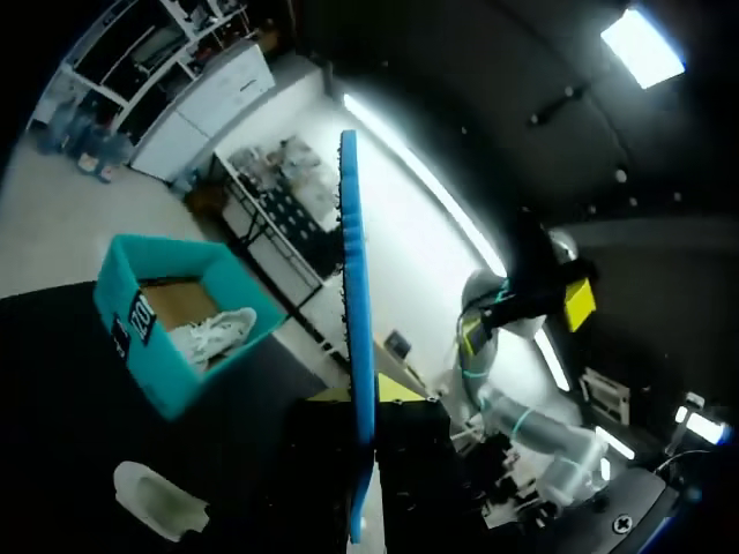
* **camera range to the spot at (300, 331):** 3024 millimeters
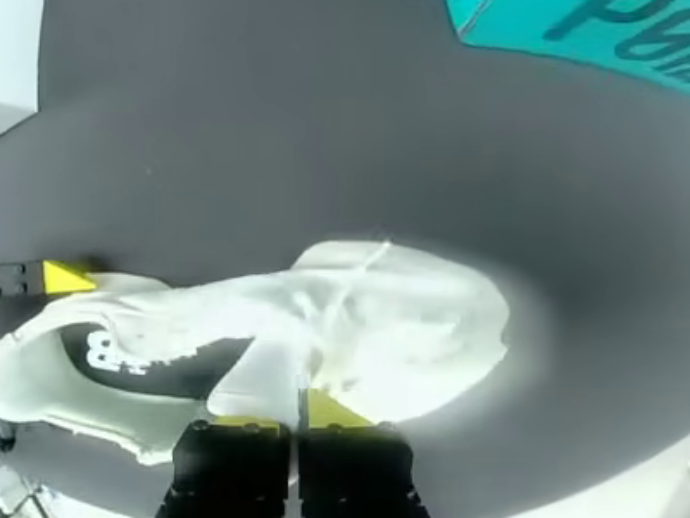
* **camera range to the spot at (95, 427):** 149 millimeters
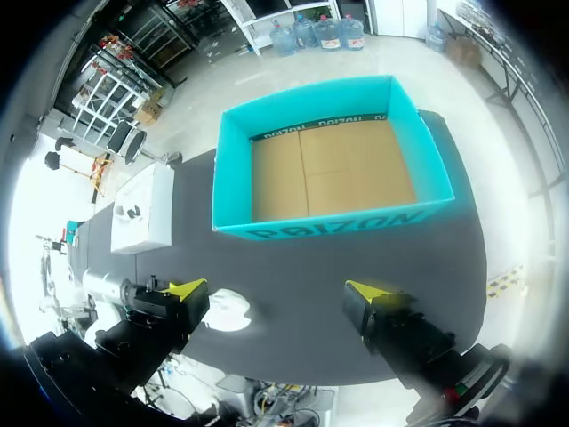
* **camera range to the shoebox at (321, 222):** 274 millimeters
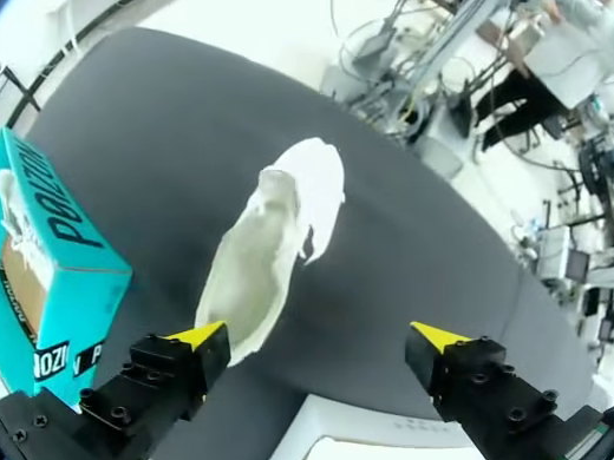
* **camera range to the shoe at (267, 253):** 217 millimeters
